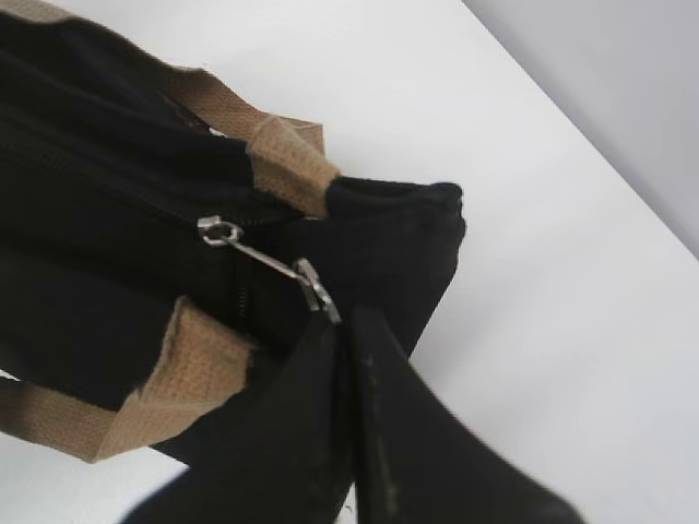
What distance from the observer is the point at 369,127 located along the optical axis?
349 mm

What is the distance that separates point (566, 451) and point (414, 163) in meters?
0.196

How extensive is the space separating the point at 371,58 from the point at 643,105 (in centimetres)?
16.8

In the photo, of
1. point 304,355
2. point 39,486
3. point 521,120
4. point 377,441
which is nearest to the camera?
point 377,441

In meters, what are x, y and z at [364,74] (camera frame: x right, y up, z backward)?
(0.008, 0.111, -0.356)

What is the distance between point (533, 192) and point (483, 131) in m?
0.052

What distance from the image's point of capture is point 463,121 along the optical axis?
356 mm

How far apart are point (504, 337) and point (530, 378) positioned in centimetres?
2.8

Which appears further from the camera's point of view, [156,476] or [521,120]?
[521,120]

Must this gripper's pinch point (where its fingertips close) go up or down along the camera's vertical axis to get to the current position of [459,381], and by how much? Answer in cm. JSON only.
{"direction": "down", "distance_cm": 5.8}

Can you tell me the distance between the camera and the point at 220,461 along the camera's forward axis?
0.067m

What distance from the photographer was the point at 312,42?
0.359m

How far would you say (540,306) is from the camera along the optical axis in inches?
13.16

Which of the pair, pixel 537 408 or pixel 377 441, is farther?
pixel 537 408

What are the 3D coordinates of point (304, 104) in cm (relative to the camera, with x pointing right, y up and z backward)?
(-3.1, 9.0, -35.0)

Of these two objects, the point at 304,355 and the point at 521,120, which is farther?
the point at 521,120

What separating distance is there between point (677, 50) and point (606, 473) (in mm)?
237

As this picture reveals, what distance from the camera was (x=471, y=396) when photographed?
0.319m

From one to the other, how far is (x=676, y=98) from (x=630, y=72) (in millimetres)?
29

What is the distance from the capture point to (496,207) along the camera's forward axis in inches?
13.61

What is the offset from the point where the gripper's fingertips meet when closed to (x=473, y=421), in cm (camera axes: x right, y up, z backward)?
(7.3, -8.1, -19.8)

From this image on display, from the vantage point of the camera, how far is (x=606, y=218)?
0.351 metres

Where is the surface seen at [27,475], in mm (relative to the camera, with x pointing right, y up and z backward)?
(-179, -129, -298)

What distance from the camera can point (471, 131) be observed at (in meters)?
0.355

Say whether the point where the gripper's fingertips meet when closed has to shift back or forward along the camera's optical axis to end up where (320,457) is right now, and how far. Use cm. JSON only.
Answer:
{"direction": "back", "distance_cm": 5.4}

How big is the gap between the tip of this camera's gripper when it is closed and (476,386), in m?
0.222

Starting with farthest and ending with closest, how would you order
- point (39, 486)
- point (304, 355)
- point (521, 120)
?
point (521, 120) → point (39, 486) → point (304, 355)
